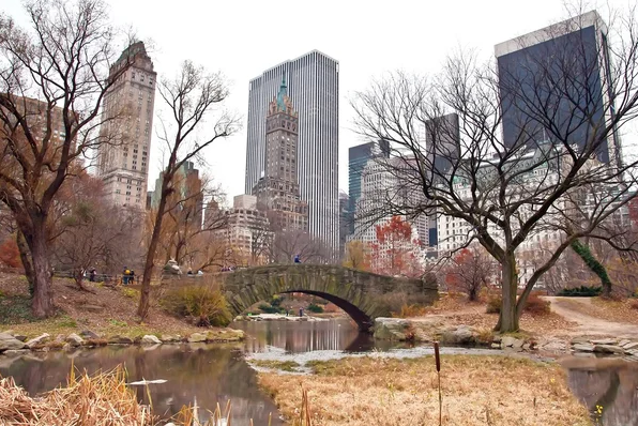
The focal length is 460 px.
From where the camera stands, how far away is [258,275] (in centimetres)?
2017

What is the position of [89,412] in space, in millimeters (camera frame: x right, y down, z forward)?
(-1286, 1118, 2566)

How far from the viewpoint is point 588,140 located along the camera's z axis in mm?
13476

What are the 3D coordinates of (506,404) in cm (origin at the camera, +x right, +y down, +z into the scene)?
(236, 240, 575)

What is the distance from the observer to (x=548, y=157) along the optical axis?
15.1 metres

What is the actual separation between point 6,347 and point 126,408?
1160 cm

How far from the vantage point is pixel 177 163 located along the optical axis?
19.3m

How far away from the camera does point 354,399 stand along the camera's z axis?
19.3ft

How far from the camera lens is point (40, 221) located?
1576cm

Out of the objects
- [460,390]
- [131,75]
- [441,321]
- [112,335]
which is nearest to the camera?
[460,390]

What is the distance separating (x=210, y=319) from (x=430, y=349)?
9.08 meters

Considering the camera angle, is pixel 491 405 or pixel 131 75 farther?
pixel 131 75

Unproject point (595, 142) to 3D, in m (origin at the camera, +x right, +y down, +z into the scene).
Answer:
(7.90, -2.00, 13.05)

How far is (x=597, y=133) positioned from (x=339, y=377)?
37.5 feet

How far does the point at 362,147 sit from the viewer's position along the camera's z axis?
18827mm

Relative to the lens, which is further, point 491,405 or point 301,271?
point 301,271

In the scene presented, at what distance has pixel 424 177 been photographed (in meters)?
15.2

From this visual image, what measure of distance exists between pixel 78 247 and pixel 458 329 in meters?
19.3

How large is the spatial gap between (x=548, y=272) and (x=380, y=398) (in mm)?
42903

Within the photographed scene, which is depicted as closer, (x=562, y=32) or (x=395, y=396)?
(x=395, y=396)

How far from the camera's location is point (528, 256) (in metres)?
51.3

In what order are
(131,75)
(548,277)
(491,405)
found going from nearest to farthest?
(491,405), (131,75), (548,277)

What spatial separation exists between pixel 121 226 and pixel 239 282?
1845 cm
